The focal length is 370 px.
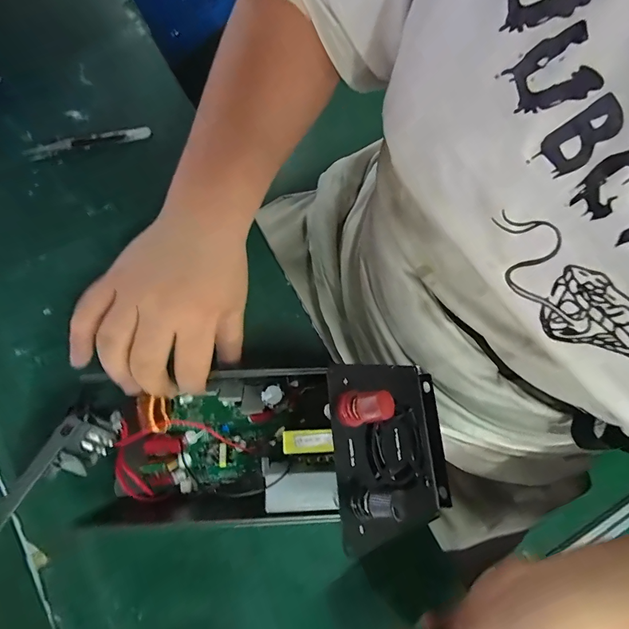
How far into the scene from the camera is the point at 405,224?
0.304 m

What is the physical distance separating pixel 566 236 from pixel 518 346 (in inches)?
3.43

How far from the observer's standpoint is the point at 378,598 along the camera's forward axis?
0.986 ft

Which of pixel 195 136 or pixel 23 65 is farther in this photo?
pixel 23 65

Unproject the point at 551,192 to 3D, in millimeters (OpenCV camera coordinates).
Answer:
(119, -61, 188)

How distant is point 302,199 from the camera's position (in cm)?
50.7

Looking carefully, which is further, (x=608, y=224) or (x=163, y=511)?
(x=163, y=511)

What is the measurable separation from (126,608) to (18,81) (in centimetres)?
50.5

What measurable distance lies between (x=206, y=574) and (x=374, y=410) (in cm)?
22.0

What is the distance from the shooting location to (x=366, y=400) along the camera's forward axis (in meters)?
0.201

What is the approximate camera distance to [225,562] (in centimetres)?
30.1

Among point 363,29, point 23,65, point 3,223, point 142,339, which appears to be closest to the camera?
point 142,339

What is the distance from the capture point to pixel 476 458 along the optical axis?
410mm

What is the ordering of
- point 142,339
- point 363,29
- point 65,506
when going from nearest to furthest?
1. point 142,339
2. point 363,29
3. point 65,506

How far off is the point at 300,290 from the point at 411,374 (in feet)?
0.758

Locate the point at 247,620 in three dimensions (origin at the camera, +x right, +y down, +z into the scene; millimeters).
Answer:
(-52, 237, 289)

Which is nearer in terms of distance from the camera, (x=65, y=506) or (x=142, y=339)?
(x=142, y=339)

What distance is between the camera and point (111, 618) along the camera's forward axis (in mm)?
282

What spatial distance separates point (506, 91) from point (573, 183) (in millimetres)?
56

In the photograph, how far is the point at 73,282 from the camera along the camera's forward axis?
0.343 m

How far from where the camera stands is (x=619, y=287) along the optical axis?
17.8 centimetres

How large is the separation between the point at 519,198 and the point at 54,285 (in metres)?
0.376

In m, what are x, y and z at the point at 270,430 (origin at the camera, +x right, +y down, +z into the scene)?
(-0.036, 0.095, 0.307)
